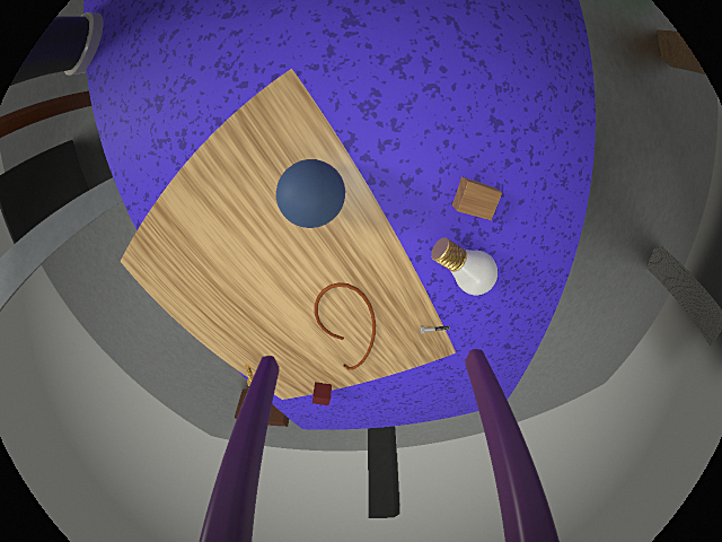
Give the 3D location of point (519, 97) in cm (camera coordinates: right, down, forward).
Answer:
(14.6, -16.0, 15.5)

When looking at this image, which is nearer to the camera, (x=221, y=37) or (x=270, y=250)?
(x=221, y=37)

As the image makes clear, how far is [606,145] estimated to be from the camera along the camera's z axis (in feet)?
2.592

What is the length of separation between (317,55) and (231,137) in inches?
4.14

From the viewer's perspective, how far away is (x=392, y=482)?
1.212 m

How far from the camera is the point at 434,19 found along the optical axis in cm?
12.1

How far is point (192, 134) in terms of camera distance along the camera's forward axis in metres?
0.176

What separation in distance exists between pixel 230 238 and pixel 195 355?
2.376 meters

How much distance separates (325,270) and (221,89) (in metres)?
0.217

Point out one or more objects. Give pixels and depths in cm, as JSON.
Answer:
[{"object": "ball", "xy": [310, 193], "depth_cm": 16.5}, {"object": "bulb", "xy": [466, 265], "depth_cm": 22.2}, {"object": "bolt", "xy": [433, 329], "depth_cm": 32.0}, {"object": "block", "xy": [476, 199], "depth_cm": 20.3}]

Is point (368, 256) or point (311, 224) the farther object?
point (368, 256)

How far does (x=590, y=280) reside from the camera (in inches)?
54.19

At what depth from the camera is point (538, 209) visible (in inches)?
8.70

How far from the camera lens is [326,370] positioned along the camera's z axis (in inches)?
15.53

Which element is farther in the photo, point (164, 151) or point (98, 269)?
point (98, 269)

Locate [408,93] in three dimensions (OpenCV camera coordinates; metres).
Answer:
(0.040, -0.147, 0.165)

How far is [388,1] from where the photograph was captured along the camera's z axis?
0.372 ft

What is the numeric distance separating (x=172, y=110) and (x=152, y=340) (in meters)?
2.759
